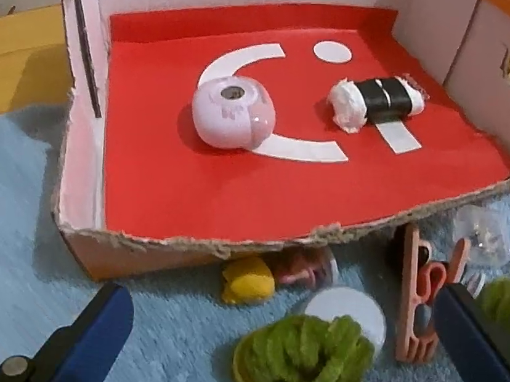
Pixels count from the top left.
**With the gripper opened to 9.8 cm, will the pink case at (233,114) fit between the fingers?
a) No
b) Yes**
b

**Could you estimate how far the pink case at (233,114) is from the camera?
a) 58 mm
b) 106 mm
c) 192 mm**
c

